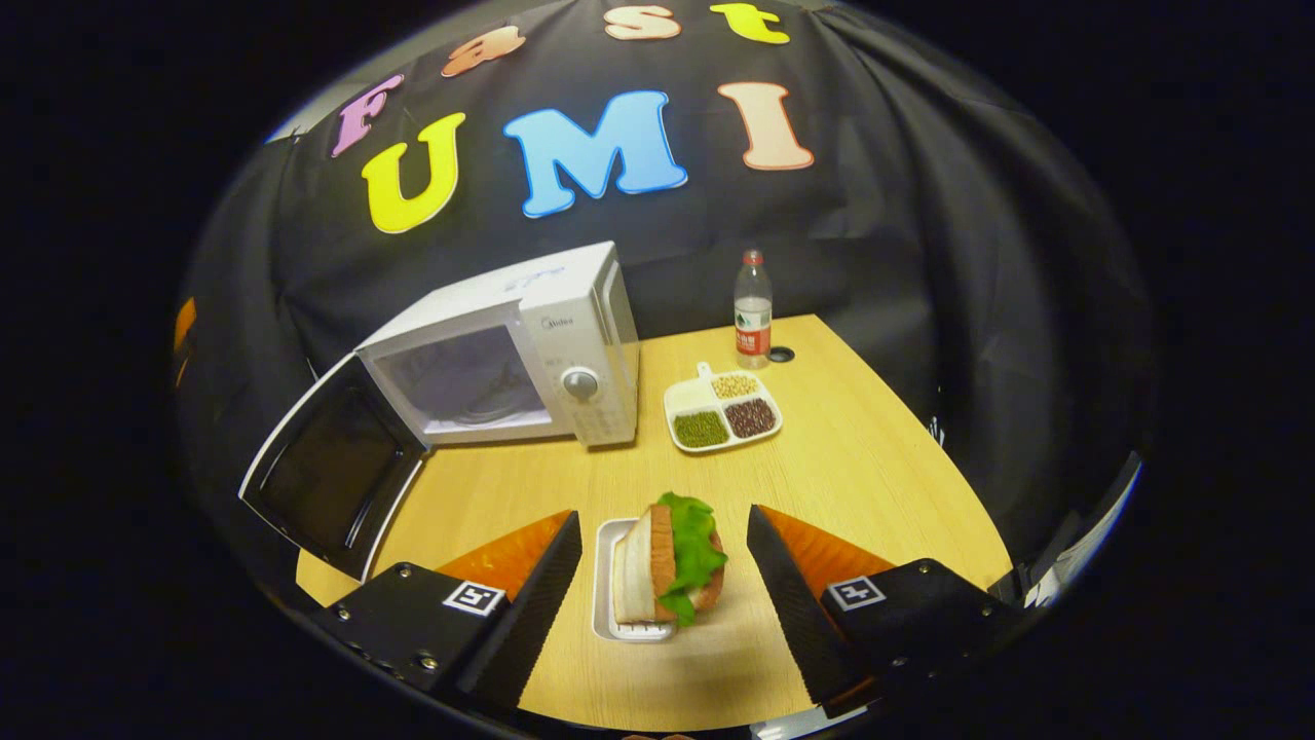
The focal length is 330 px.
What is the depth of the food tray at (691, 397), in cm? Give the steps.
True span ≈ 15.3 cm
Edges: (667, 416), (768, 391)
Span in pixels = √((768 - 667)² + (416 - 391)²) = 104 px
Distance from the camera = focal length · true span / span in pixels = 330 · 15.3 / 104 = 48.5 cm
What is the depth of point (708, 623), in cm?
21.8
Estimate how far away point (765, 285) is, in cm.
47.1
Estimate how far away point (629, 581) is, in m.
0.19
